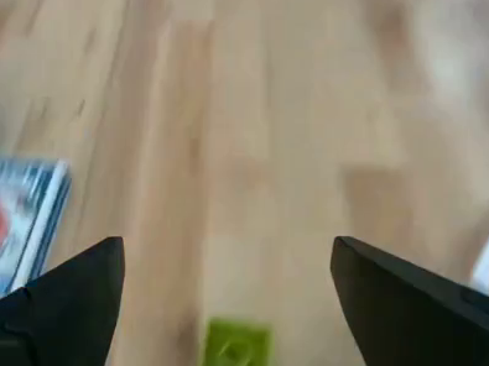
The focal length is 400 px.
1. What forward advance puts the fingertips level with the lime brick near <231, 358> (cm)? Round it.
About 6 cm.
